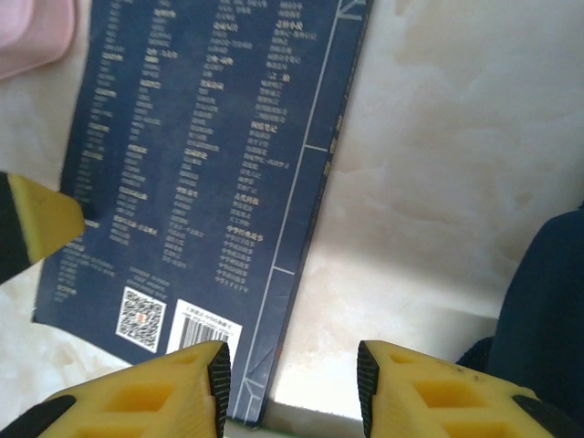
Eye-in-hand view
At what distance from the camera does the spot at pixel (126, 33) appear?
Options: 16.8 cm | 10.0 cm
16.8 cm
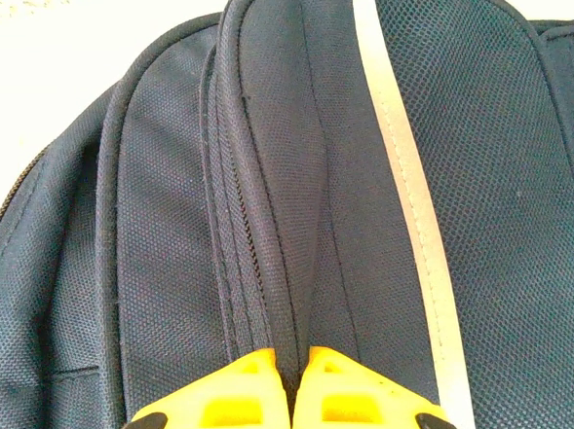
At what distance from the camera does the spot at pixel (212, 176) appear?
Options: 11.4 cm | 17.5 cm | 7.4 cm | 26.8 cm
11.4 cm
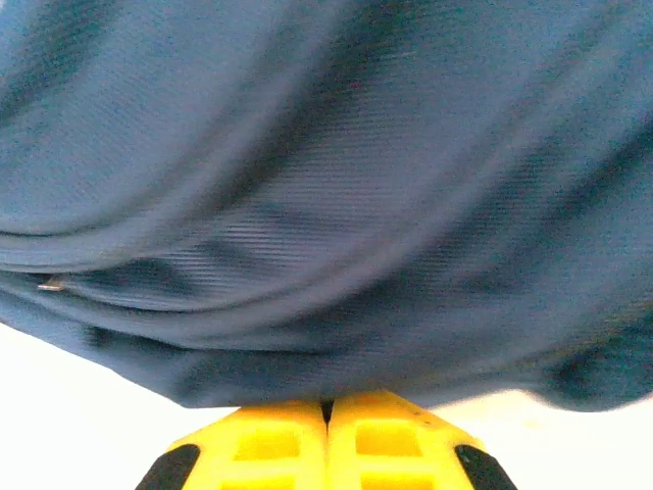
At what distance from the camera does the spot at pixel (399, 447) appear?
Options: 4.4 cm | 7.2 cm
7.2 cm
